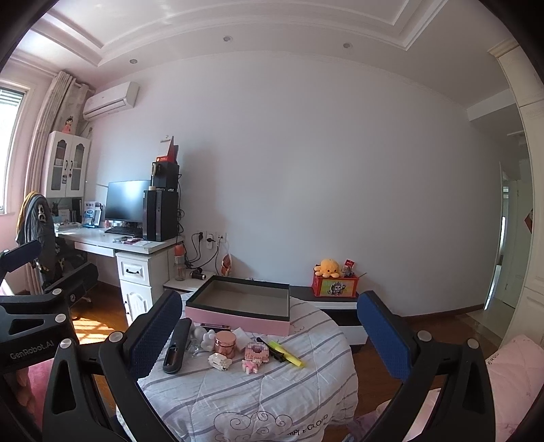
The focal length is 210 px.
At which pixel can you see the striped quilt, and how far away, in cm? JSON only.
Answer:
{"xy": [238, 398], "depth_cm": 27.5}

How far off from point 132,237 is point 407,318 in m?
2.674

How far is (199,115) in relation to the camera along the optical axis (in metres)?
1.605

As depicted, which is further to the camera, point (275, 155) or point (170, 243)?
point (275, 155)

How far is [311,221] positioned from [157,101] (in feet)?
6.351

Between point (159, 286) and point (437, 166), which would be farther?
point (437, 166)

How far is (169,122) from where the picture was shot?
1624 millimetres

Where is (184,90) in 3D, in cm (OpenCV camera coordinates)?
(-82.1, -139.6, 158.3)

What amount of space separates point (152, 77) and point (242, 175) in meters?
1.662

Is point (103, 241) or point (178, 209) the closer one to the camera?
point (103, 241)

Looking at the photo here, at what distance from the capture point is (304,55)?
148.4cm

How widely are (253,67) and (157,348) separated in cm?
218.1

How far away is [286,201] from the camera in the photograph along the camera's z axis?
1644 millimetres

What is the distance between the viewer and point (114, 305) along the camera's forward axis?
156.8cm

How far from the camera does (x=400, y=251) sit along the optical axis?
5.341 feet

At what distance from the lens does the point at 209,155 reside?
5.366ft

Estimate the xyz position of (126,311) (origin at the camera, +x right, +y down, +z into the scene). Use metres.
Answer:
(-1.060, 0.590, 1.235)

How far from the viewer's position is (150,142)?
5.418ft
